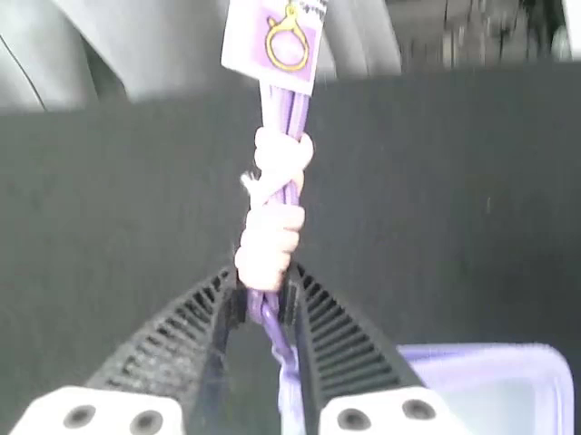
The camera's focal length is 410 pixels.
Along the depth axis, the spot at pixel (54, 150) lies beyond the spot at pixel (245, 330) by 92 mm.
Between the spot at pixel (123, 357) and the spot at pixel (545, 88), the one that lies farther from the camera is the spot at pixel (545, 88).
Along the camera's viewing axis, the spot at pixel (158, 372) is 87 mm out.
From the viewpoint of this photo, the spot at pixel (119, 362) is 88 mm away.
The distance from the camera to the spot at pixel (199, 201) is 310 mm.
